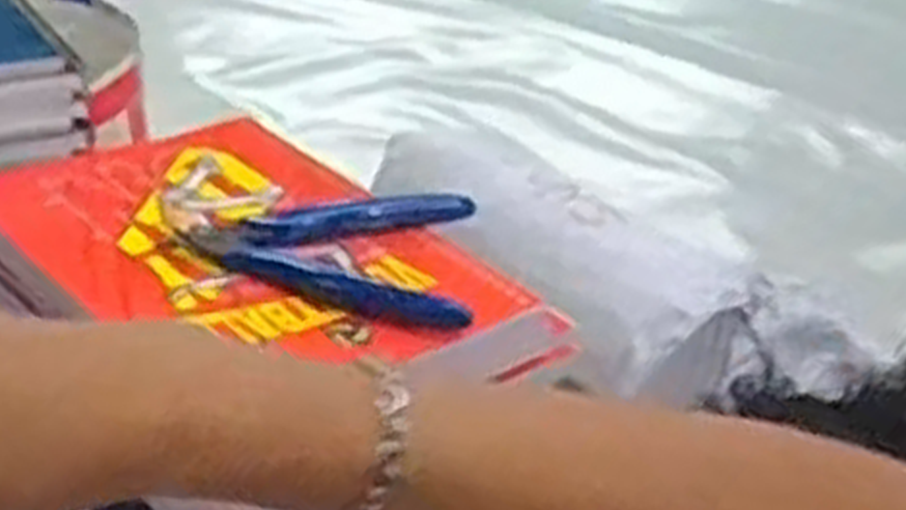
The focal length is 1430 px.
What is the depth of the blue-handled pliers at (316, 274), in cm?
54.5
